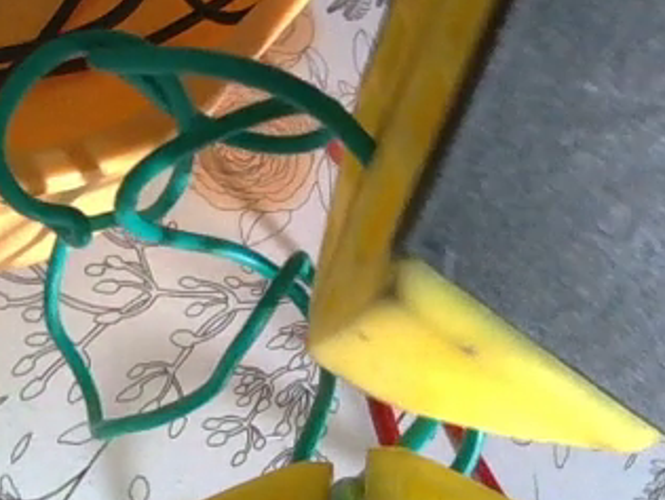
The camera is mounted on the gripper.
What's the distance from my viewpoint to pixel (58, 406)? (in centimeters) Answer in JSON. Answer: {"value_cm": 17.9}
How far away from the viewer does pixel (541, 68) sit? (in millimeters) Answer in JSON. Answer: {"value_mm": 62}
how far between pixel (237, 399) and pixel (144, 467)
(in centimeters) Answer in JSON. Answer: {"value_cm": 2.5}
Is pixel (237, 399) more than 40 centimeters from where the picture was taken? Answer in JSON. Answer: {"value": false}
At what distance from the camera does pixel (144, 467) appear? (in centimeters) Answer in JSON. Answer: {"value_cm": 18.1}
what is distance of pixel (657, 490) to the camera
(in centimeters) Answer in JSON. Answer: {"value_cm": 22.2}
